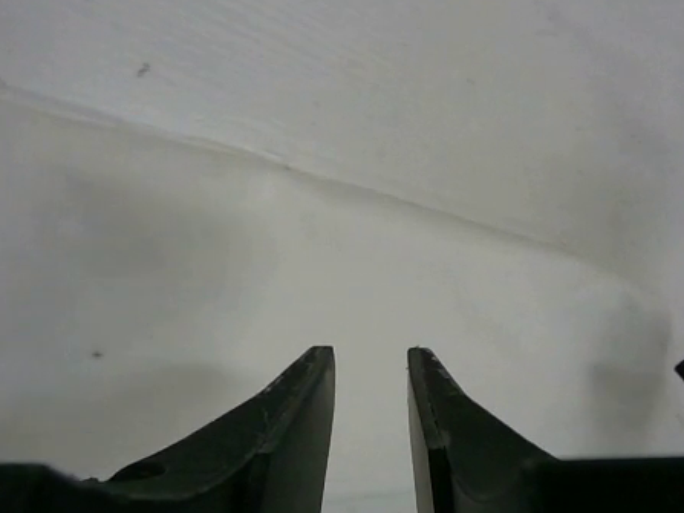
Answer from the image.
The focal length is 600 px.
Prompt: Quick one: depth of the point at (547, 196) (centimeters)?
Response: 30.5cm

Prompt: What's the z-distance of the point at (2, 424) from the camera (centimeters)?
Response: 15.8cm

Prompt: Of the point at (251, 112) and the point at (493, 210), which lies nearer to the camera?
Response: The point at (251, 112)

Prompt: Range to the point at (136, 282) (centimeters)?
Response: 18.1cm

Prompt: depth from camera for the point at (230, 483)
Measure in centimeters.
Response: 6.6cm

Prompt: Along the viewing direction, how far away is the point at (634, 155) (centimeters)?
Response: 36.3cm

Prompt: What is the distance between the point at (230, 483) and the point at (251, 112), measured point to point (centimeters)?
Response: 15.9cm

